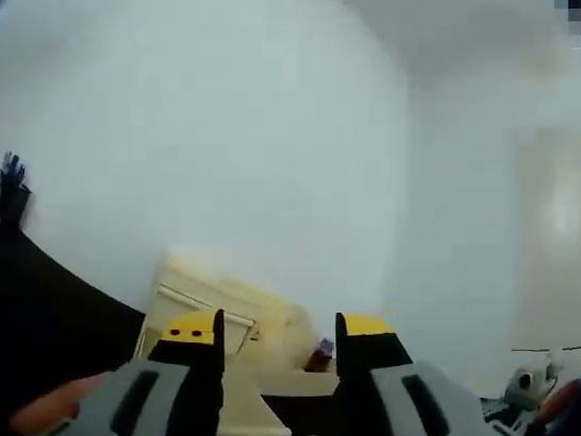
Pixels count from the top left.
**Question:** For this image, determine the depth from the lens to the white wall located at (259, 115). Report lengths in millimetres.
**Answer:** It's about 516 mm away.

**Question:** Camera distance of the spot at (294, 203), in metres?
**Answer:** 0.547 m from the camera.

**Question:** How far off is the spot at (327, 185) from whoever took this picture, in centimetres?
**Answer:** I'd estimate 60.5 cm.

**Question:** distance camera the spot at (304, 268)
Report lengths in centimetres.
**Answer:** I'd estimate 55.1 cm.

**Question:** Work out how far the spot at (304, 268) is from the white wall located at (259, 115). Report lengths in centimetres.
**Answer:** Straight line: 39.8 cm.

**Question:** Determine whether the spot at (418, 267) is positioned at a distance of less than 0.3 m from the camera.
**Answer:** nope

